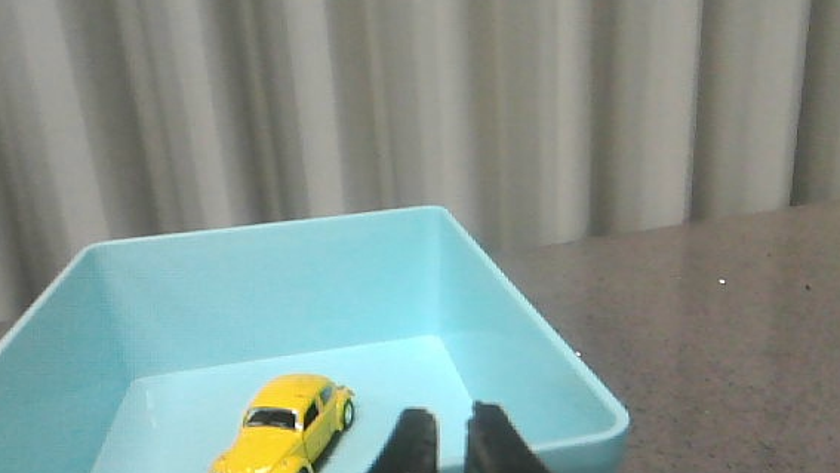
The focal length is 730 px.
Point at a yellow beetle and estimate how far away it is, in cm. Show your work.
Position in the image: (282, 432)
Opposite edges: (243, 416), (316, 467)
Apparent size = sqrt((316 - 243)**2 + (467 - 416)**2) = 89 px
Actual size ~ 4.7 cm
Distance = focal length * actual size / apparent size = 730 * 4.7 / 89 = 38.6 cm
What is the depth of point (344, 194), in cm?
68.7
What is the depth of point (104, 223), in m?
0.626
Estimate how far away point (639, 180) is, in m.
0.764
